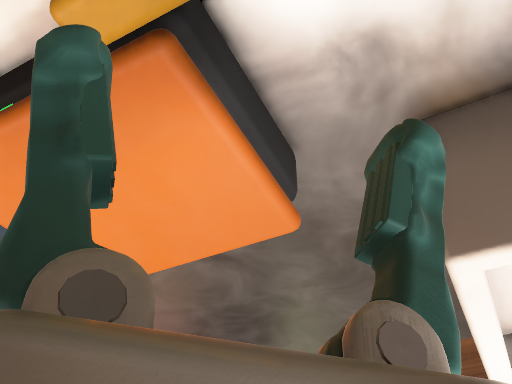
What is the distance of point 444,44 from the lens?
0.230 metres

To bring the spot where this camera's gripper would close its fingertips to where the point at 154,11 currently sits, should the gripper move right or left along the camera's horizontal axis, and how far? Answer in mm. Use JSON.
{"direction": "left", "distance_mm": 30}

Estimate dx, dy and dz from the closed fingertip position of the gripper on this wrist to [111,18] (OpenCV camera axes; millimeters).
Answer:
(-43, -30, 16)

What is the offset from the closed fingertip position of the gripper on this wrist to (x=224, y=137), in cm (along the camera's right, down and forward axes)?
(-1.3, -0.1, 7.5)

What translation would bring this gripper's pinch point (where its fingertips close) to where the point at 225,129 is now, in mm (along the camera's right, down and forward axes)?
(-12, -4, 73)

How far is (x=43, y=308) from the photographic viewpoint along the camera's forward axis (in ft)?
0.200

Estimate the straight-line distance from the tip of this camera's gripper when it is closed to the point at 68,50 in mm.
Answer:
47

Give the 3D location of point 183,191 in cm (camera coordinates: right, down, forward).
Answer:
(-3.6, 0.0, 22.2)

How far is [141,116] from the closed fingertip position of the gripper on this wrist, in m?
0.082

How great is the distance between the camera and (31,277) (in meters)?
0.066

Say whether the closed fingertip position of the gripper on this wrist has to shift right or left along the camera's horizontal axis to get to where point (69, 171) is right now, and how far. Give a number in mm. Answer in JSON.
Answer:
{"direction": "left", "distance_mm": 32}

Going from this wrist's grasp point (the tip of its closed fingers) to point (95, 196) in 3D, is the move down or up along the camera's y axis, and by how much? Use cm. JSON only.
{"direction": "down", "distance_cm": 2.4}

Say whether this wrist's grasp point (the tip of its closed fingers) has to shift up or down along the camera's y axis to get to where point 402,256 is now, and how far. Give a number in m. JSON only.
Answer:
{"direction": "down", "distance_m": 0.036}

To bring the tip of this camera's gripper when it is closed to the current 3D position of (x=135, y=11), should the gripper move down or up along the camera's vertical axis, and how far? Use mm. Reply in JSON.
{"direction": "up", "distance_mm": 32}

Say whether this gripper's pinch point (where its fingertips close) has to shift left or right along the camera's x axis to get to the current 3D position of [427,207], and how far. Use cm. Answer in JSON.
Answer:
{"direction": "right", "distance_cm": 4.2}

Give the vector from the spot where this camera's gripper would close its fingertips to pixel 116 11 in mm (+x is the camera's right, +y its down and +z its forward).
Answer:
(-41, -32, 15)

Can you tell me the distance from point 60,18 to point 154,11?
30 mm

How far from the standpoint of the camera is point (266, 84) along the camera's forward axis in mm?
250
